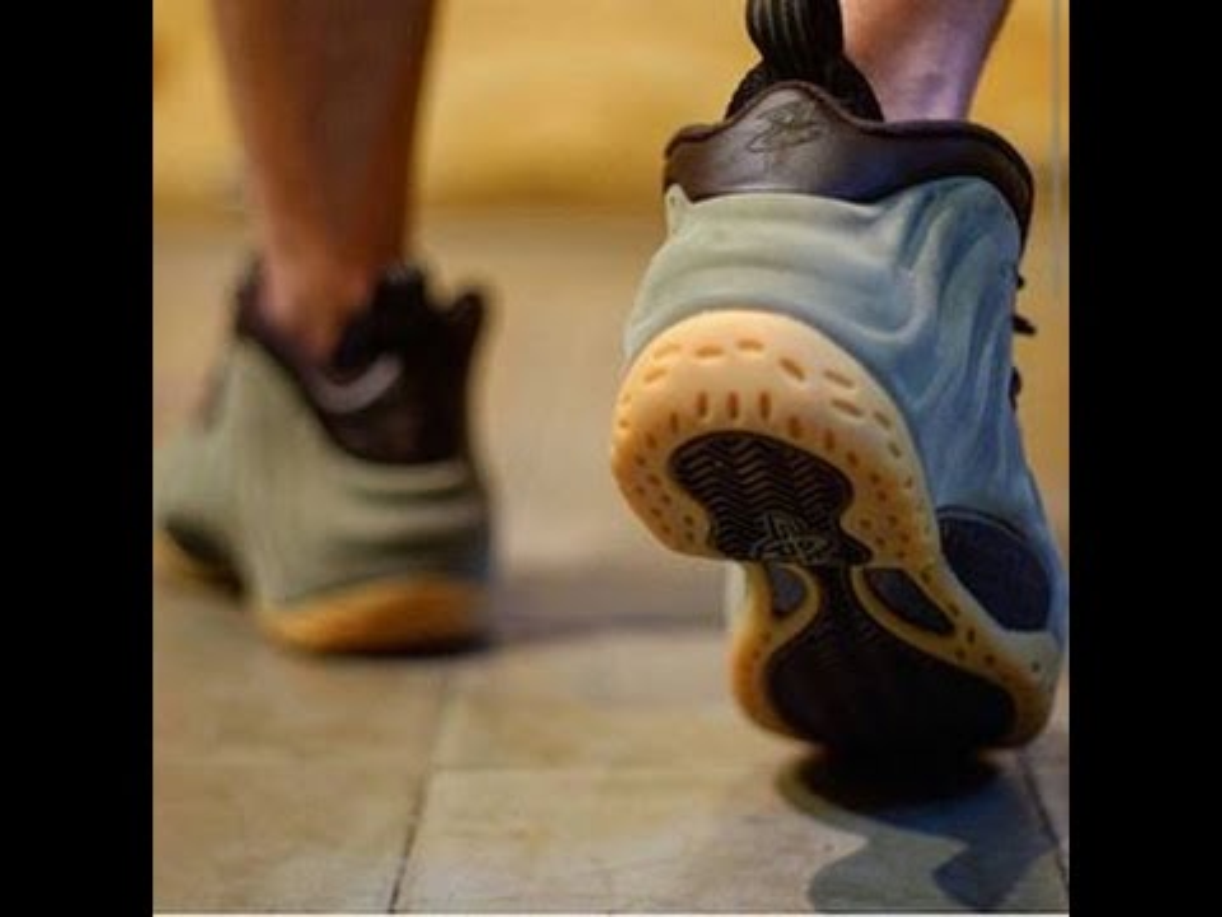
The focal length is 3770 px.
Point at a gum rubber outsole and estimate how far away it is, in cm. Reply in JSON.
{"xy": [821, 538], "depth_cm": 131.4}
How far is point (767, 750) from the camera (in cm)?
157.0
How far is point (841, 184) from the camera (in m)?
1.315
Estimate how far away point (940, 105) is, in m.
1.375
